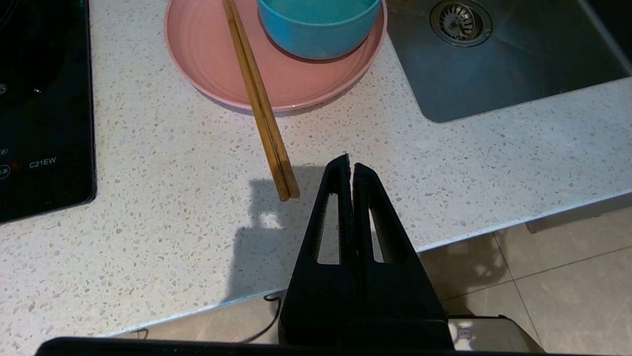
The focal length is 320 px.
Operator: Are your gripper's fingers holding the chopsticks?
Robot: No, they aren't.
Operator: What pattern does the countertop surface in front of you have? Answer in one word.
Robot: Speckled
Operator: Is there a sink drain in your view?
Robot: Yes, there is.
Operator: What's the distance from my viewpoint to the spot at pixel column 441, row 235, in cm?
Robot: Depth: 25 cm.
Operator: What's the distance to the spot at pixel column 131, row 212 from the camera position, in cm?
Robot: Looks like 26 cm.
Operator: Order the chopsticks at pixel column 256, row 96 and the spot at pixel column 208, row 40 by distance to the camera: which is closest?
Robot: It's the chopsticks at pixel column 256, row 96.
